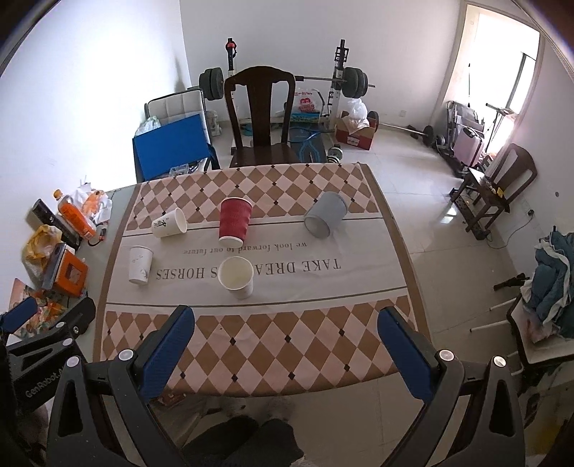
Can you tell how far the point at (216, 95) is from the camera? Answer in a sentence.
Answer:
I'd say 5.1 ft.
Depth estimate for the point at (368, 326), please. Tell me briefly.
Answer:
Maybe 1.5 ft.
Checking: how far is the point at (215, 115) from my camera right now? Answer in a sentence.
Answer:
Its depth is about 6.7 ft.
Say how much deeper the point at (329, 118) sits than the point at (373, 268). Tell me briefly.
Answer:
Something like 4.9 ft.
